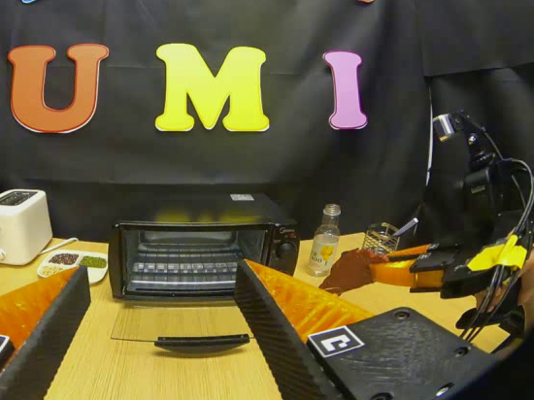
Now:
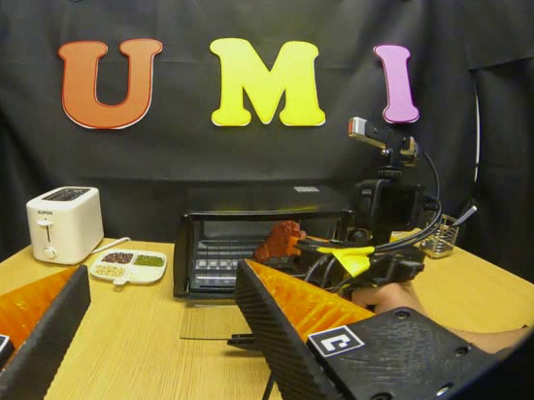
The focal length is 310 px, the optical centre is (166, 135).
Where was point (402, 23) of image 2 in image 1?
[357, 29]
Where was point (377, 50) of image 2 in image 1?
[327, 57]
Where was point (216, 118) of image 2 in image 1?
[159, 124]
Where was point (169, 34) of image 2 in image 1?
[116, 39]
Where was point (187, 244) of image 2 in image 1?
[120, 247]
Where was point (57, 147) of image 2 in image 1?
[6, 149]
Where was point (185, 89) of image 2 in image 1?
[130, 94]
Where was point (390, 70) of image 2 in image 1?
[339, 77]
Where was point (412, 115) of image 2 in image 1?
[359, 121]
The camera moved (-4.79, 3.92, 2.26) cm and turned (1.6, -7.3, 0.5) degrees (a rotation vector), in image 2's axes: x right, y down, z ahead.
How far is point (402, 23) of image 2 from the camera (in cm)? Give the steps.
Same point in image 1: (357, 29)
Lens distortion: too large to triangulate
Estimated depth ~ 79.0 cm
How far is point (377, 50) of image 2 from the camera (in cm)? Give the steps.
Same point in image 1: (327, 57)
Lens distortion: too large to triangulate
Estimated depth ~ 80.1 cm
